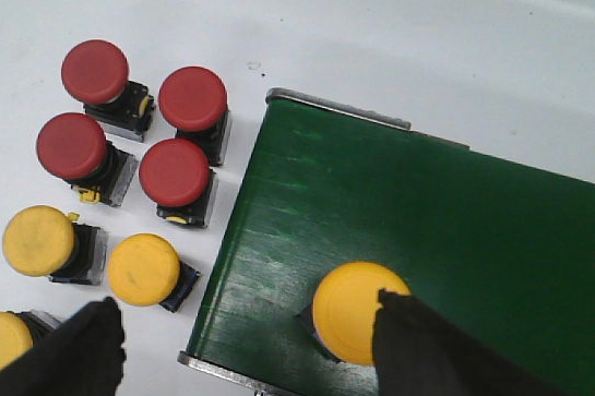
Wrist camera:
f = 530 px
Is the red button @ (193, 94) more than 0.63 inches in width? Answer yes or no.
Yes
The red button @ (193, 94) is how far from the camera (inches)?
11.7 inches
